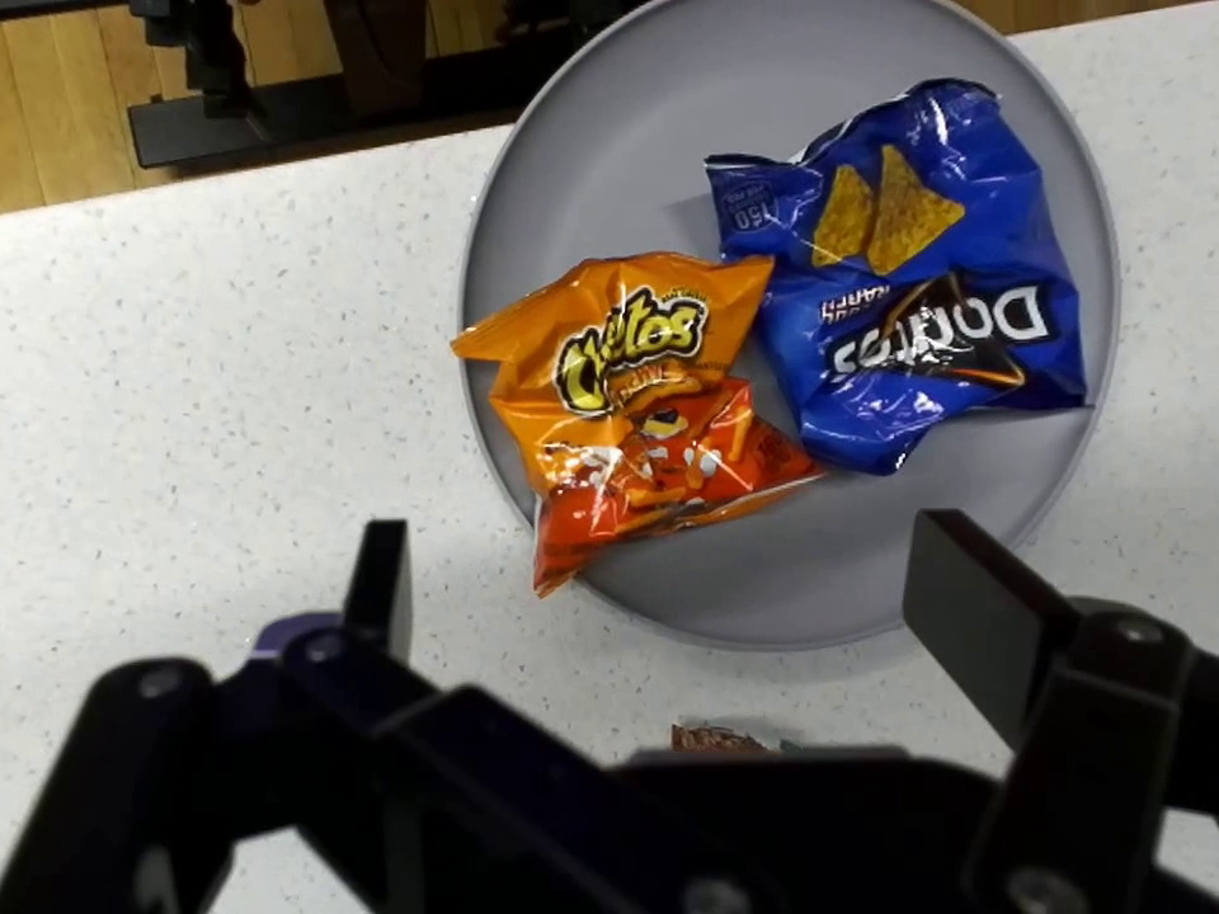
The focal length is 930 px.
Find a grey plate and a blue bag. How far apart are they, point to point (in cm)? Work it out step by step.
Grey plate: pixel (716, 74), depth ≈ 36.2 cm
Blue bag: pixel (914, 328), depth ≈ 34.4 cm
Difference across the image ≈ 12.3 cm
Depth difference = 36.2 − 34.4 = 1.8 cm
Total distance = √(difference across the image² + depth difference²) = √(12.3² + 1.8²) = 12.4 cm
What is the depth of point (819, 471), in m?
0.353
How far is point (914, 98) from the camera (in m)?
0.341
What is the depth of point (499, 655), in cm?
39.0
